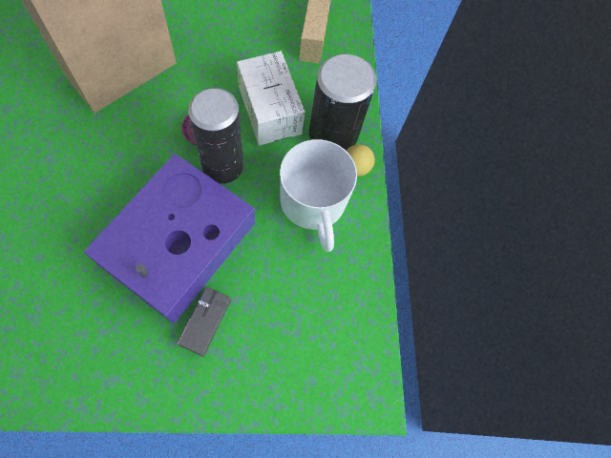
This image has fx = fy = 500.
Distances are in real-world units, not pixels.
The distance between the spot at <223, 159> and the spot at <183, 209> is 0.074 m.
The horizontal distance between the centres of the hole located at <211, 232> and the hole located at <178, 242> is 0.039 m.
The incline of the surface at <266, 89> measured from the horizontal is 0 deg.
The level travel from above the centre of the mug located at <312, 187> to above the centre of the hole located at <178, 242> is 0.175 m.
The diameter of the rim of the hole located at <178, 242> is 0.029 m.
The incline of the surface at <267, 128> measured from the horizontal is 90 deg.
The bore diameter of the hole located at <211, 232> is 0.019 m.
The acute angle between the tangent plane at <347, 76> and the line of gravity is 90 deg.
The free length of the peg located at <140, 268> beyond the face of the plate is 0.021 m.
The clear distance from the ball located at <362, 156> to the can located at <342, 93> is 0.004 m.
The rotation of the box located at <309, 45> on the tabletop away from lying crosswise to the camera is 81 deg.
